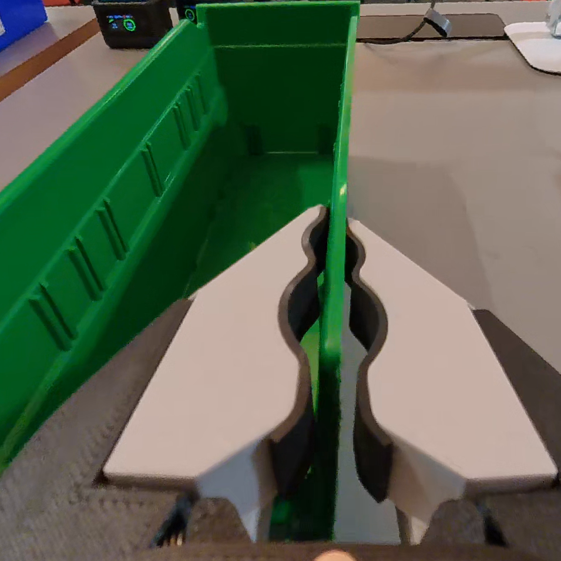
Point (419, 382) appears at a camera distance of 77 mm.
The distance from the camera to point (474, 7) comes out to 613 mm.
Point (248, 239) and point (412, 273) sit about 189 mm from each other.
The scene depth at point (346, 278) is 125 mm.
The estimated depth of point (248, 239) from the camera is 284 mm.
The z-distance from the camera to point (135, 345) is 90 mm.
